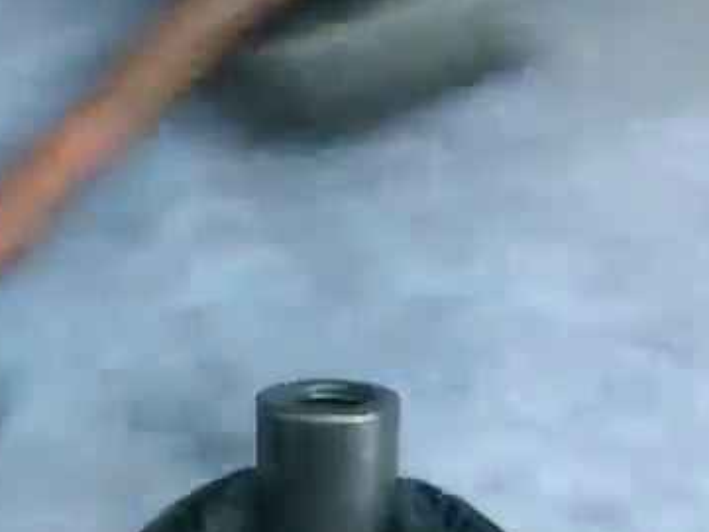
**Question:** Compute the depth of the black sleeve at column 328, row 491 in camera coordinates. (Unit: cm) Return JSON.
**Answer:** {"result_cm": 10.7}

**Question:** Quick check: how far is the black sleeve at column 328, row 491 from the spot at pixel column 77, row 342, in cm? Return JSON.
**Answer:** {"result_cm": 5.1}

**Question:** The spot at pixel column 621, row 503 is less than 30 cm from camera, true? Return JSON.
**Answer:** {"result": true}

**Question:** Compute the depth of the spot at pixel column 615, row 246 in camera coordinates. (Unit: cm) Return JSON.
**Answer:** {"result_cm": 13.9}

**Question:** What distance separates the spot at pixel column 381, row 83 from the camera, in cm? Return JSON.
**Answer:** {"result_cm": 12.7}

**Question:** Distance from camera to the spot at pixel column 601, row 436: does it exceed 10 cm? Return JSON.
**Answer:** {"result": true}

